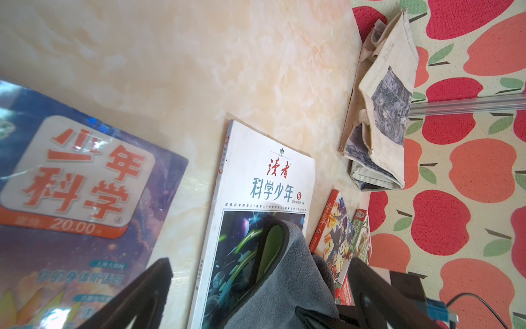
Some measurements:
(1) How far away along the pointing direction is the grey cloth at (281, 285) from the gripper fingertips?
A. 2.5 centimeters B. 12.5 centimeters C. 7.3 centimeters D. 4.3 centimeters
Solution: C
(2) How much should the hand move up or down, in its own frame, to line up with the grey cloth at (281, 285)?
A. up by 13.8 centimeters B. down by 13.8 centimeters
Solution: B
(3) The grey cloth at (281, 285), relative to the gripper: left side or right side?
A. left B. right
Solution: B
